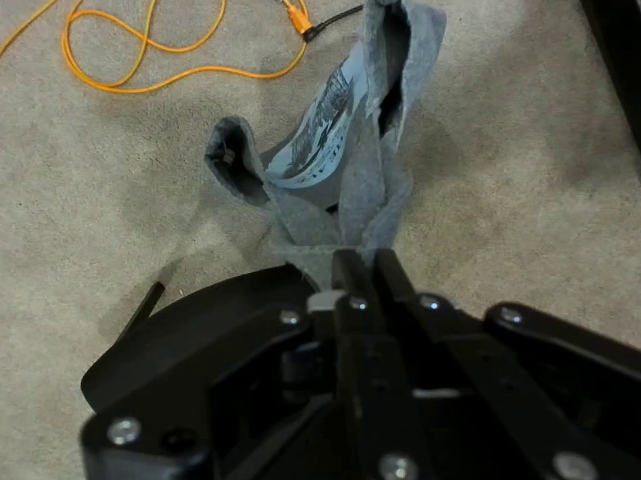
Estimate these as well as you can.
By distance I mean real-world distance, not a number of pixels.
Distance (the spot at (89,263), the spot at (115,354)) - 0.50 meters.
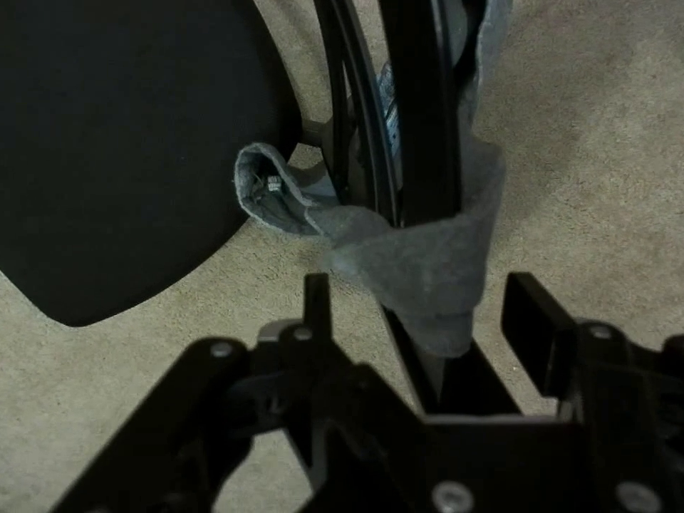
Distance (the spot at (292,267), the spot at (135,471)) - 1.06 meters.
